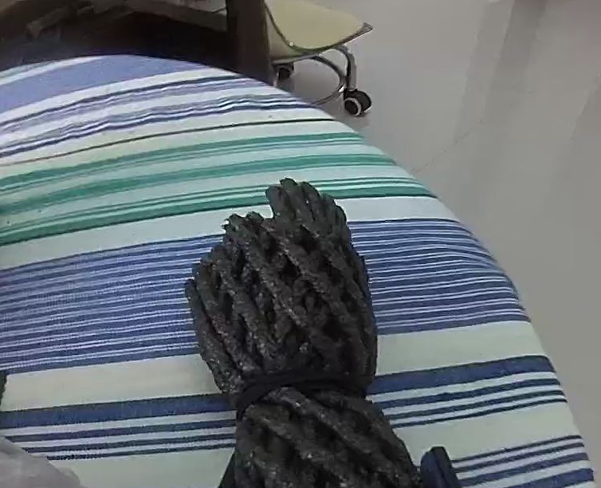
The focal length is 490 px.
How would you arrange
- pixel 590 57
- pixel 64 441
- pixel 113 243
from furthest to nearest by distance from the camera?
1. pixel 590 57
2. pixel 113 243
3. pixel 64 441

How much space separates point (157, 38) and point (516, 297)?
2.696 feet

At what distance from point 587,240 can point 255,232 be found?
36.90 inches

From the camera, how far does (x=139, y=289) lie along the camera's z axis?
170 millimetres

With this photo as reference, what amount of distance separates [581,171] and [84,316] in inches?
45.80

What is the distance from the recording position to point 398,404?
13.7cm

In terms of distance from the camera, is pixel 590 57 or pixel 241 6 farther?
pixel 590 57

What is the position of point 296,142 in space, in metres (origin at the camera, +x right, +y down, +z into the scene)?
(-0.002, -0.048, 0.229)

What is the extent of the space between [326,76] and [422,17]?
2.388 feet

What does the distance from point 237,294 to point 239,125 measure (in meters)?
0.14

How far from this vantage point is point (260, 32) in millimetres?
724

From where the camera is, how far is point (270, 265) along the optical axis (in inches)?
5.06

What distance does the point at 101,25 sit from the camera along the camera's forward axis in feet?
2.67

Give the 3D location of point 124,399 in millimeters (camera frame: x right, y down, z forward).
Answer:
(-55, 46, 140)

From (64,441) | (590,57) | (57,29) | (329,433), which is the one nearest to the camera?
(329,433)

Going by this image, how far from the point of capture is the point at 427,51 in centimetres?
142.6

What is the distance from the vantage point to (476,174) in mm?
993

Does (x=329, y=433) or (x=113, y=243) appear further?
(x=113, y=243)

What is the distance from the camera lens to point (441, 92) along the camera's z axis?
123.3cm

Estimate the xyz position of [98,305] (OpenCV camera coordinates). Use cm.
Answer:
(-7.3, 1.9, 16.6)

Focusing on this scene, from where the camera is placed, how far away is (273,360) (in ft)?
0.37

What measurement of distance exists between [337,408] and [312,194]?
71 mm

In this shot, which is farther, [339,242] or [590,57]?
[590,57]
